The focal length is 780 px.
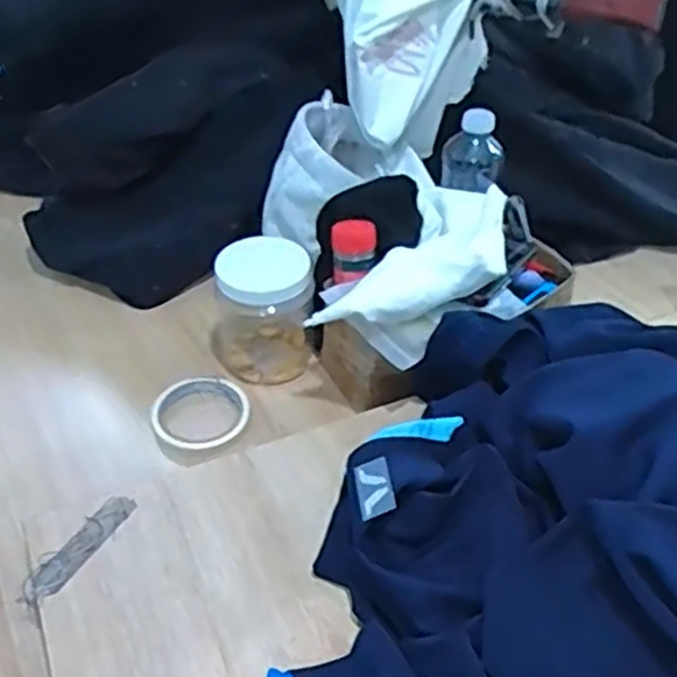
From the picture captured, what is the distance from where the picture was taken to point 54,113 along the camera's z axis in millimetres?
881

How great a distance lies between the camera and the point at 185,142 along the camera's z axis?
3.038 feet

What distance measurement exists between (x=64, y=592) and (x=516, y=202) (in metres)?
0.571

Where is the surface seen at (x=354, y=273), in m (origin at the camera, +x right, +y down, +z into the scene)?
(0.016, -0.062, 0.750)

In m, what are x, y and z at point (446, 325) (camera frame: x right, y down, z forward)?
(0.093, -0.011, 0.670)

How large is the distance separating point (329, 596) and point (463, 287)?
28.9 cm

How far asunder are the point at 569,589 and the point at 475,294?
28.9cm

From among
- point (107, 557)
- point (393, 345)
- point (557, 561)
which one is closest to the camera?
point (557, 561)

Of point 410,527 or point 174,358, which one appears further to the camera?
point 174,358

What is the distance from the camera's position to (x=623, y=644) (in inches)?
19.07

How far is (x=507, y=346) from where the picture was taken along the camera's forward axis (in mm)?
648

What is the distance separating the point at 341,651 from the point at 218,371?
0.350 m

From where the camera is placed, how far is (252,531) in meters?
0.622

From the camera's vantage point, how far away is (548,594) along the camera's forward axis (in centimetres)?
52.0

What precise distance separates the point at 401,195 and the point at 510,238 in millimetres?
139

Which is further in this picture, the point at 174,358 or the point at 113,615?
the point at 174,358

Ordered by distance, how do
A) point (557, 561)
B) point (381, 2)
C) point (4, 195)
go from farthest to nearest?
point (4, 195)
point (381, 2)
point (557, 561)

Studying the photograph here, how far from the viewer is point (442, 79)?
858 millimetres

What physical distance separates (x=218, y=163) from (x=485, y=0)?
1.138 feet

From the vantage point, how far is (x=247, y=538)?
61.7cm

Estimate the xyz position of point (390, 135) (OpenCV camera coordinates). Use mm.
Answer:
(54, -211, 820)

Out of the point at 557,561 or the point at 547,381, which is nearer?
the point at 557,561

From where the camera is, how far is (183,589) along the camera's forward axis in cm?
58.1
